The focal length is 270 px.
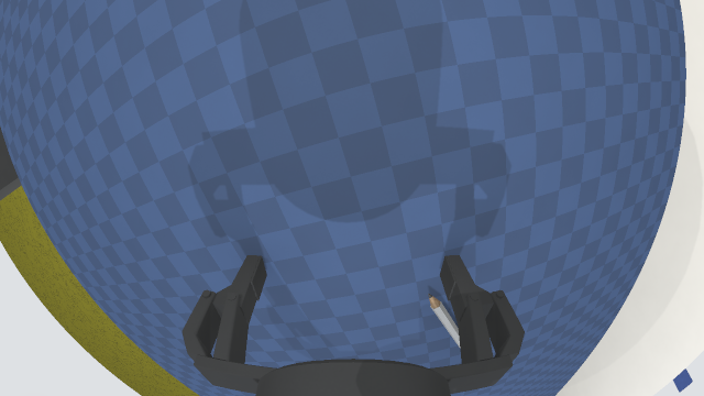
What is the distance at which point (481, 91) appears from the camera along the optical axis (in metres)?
0.109

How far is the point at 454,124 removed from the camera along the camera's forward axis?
11.7 cm

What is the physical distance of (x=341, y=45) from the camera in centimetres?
10.2

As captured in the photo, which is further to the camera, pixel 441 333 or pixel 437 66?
pixel 441 333

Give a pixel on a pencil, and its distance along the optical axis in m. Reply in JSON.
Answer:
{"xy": [444, 318], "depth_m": 0.172}

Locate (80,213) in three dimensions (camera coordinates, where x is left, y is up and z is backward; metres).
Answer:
(0.221, -0.013, -0.143)

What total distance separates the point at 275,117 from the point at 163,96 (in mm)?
63

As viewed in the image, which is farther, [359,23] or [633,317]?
[633,317]

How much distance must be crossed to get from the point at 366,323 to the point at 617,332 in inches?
30.35

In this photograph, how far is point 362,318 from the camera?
0.182 meters

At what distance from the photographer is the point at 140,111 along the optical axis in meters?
0.111

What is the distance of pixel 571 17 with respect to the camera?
8.5 cm

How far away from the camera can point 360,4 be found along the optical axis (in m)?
0.093

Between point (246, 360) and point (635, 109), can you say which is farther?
point (246, 360)

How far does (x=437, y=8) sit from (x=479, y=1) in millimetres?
21

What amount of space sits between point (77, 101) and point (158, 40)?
0.084 m

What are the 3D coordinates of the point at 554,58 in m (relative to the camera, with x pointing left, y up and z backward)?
(-0.102, 0.070, -0.098)

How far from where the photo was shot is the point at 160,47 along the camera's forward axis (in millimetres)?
96
